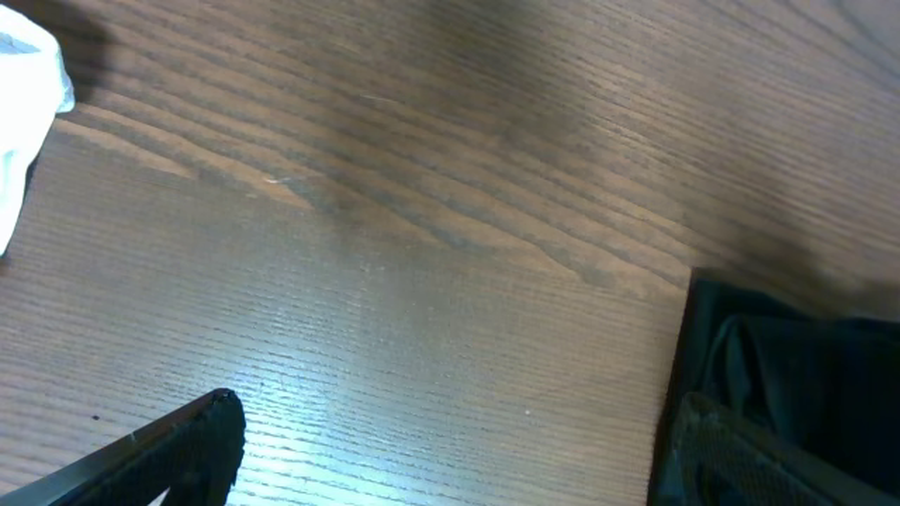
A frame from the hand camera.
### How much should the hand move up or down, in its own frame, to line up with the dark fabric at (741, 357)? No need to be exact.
down: 10 centimeters

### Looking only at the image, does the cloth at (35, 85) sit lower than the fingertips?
no

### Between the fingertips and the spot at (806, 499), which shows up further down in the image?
the spot at (806, 499)

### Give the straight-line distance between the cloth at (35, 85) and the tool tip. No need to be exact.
23 centimeters

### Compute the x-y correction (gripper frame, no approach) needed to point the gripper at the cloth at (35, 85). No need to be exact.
left: 18 centimeters and up: 5 centimeters

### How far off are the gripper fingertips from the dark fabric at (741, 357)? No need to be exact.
25 centimeters

